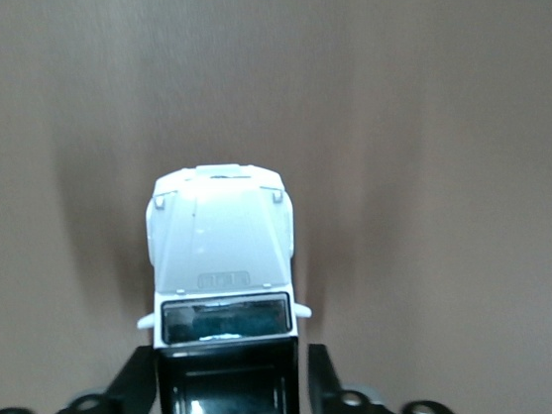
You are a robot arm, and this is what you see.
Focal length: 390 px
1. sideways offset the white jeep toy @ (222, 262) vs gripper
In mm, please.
left: 1
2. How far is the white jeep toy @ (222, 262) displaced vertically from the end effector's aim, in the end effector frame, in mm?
up: 50
